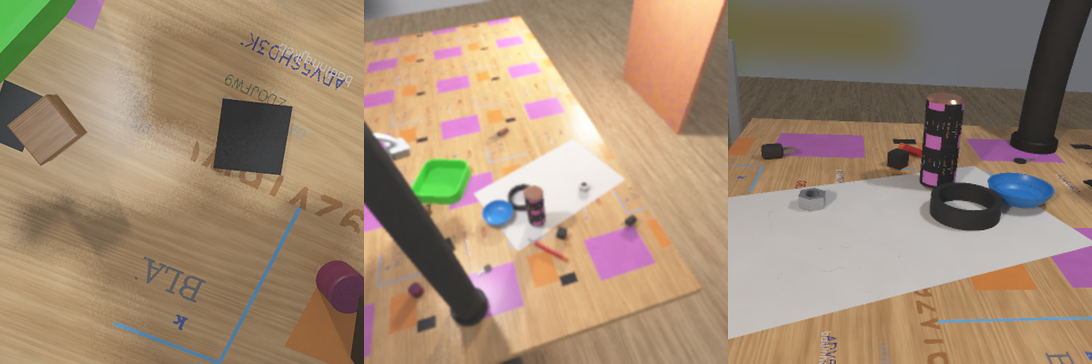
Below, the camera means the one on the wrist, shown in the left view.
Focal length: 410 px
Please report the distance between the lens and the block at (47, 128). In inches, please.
10in.

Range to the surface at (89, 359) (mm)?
328mm.

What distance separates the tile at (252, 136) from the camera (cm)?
30cm.

